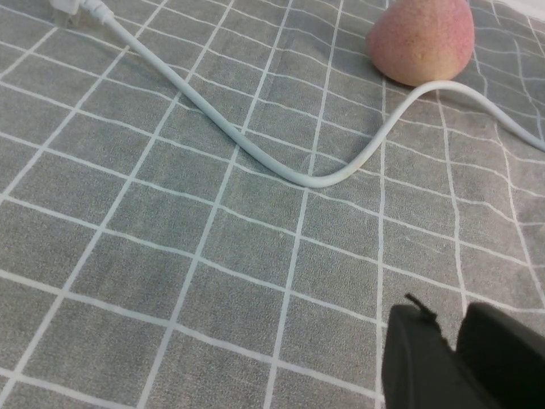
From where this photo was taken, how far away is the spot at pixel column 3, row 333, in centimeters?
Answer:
18.7 cm
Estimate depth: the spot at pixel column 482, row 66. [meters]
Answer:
0.485 m
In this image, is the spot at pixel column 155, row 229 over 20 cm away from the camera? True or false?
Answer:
true
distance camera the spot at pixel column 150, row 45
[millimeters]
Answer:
354 mm
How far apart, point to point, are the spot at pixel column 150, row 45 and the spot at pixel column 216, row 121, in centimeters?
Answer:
9.0 cm
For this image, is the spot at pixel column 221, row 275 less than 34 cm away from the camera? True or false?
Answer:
true
